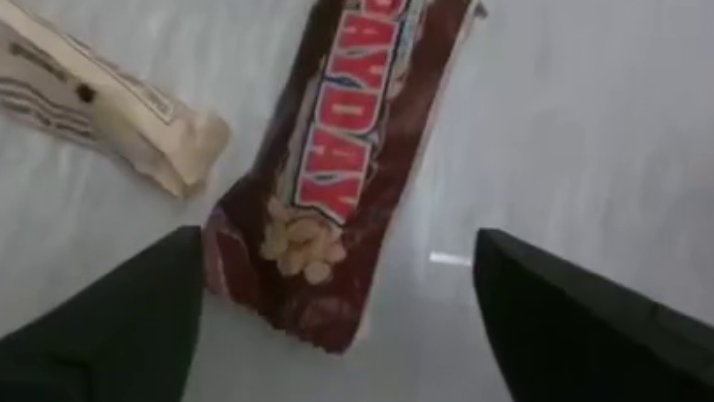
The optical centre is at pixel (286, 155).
Input: Give the dark brown candy bar's location relative to the fingertip point as (x, y, z) in cm; axes follow the camera with x right, y down, z forward.
Output: (0.0, -0.7, 0.7)
Input: State the position of the cream twisted candy relative to the fingertips of the gripper as x, y, z values in cm, with the camera axes being x right, y down, z forward.
Output: (-5.7, -3.1, 1.6)
